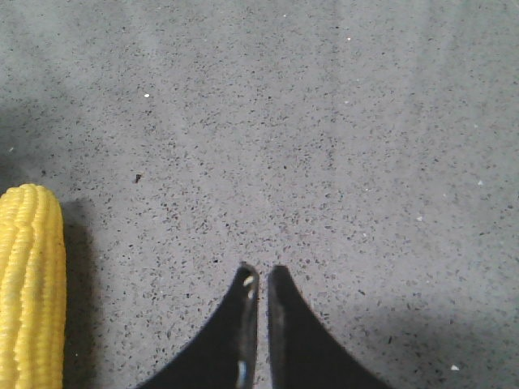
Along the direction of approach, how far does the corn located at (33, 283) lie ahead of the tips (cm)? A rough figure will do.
8 cm or so.
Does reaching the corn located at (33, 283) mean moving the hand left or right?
Easy: left.
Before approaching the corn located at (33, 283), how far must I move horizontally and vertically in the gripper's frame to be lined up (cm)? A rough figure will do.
You'd move 12 cm to the left and 5 cm down.
